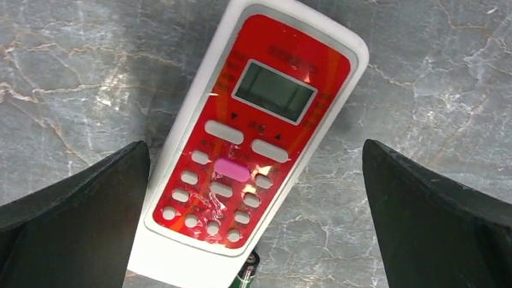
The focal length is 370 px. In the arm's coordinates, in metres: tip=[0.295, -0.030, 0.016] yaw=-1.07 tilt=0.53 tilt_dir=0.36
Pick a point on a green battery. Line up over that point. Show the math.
Green battery: pixel (242, 286)
Where the gripper would land: (254, 150)
Error right in the picture ~ -0.007 m
Error up in the picture ~ -0.081 m
Picture right, in the arm's axes = (cos(yaw), sin(yaw)) = (cos(-1.07), sin(-1.07)) = (0.480, -0.877)
Picture up, in the arm's axes = (-sin(yaw), cos(yaw)) = (0.877, 0.480)
Move = error right * picture right + error up * picture up = -0.007 * (0.480, -0.877) + (-0.081) * (0.877, 0.480) = (-0.074, -0.033) m
Target = tip + move = (0.295, -0.030) + (-0.074, -0.033) = (0.221, -0.063) m
Length of the move = sqrt((-0.074)**2 + (-0.033)**2) = 0.081 m
Already lined up (within 0.02 m)? 0.081 >= 0.02, so no
